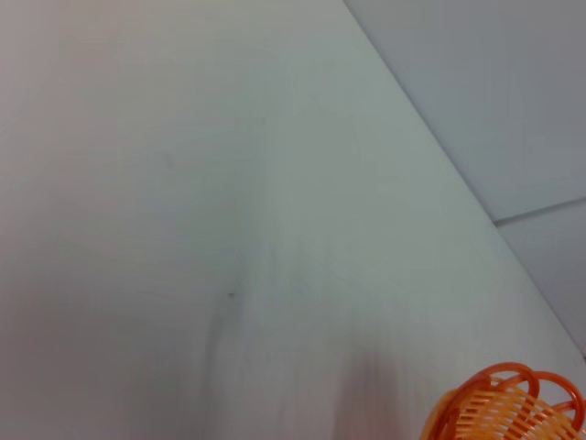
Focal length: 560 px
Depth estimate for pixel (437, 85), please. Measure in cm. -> 40.9 cm.
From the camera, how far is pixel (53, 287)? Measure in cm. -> 13.1 cm.
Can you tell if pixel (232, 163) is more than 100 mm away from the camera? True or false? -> True.
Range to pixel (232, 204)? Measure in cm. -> 19.8 cm.
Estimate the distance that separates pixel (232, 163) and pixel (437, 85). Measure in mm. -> 253 mm.
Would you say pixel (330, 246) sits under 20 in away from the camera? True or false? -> True.
